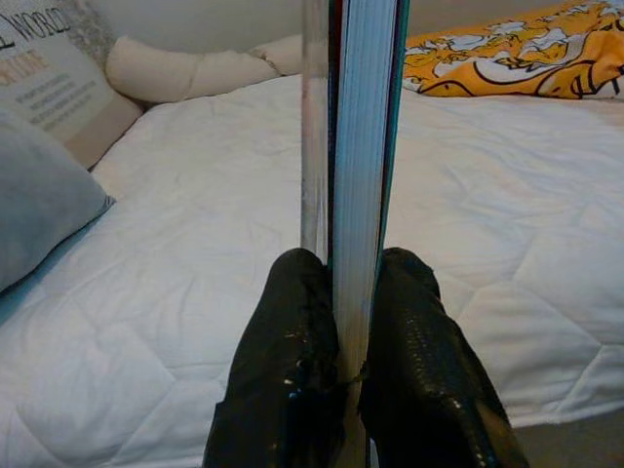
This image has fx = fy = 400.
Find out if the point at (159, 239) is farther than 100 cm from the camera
no

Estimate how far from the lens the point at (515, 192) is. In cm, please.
Estimated at 48.9 cm.

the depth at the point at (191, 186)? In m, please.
Roughly 0.679 m.

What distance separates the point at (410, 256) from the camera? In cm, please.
Around 8.2 cm.

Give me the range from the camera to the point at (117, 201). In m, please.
About 0.679 m.

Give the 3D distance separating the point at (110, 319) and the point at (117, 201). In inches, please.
It's about 12.5 in.

